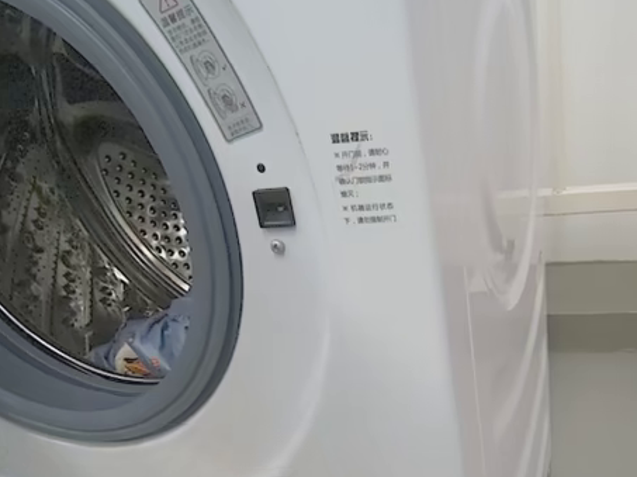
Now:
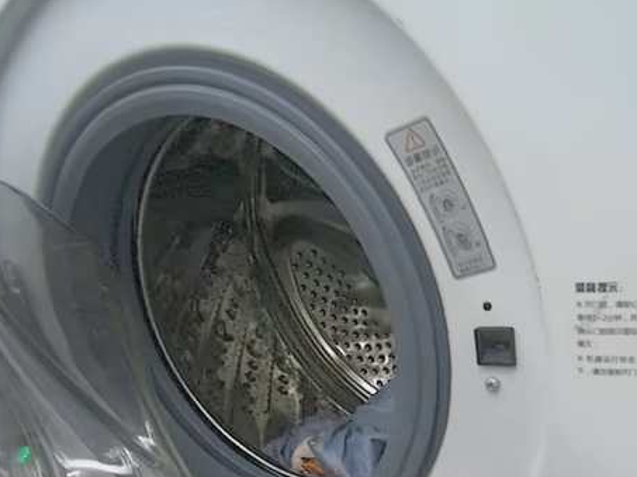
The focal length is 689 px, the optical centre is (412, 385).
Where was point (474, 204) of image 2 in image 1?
[233, 64]
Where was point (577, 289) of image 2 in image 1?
[333, 140]
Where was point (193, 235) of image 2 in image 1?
out of view
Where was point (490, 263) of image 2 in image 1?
[256, 124]
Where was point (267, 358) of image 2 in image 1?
[86, 269]
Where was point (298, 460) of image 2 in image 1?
[122, 362]
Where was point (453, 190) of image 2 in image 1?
[211, 51]
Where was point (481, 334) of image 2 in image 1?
[259, 197]
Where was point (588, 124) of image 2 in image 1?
out of view
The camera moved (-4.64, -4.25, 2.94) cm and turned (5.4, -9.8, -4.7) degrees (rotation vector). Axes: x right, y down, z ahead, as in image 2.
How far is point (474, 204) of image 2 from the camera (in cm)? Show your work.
Same point in image 1: (233, 64)
Lens distortion: small
Corrected for the turn = (233, 64) rotated by (-5.4, 9.8, 4.7) degrees = (381, 139)
Parallax in x = 381 - 474 = -93 px
Pixels from centre = 381 - 412 = -31 px
Depth = (focal length · move right - pixels from centre · move ahead) / parallax = (689 · (-4.64) - (-31) · 2.94) / (-93) = (-3196.96 - (-91.14)) / (-93) = -3105.82 / (-93) = 33.4 cm
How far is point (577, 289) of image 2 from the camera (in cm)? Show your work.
Same point in image 1: (333, 140)
Lens distortion: small
Corrected for the turn = (333, 140) rotated by (-5.4, 9.8, 4.7) degrees = (469, 211)
Parallax in x = 469 - 577 = -108 px
Pixels from centre = 469 - 412 = 57 px
Depth = (focal length · move right - pixels from centre · move ahead) / parallax = (689 · (-4.64) - 57 · 2.94) / (-108) = (-3196.96 - 167.58) / (-108) = -3364.54 / (-108) = 31.2 cm
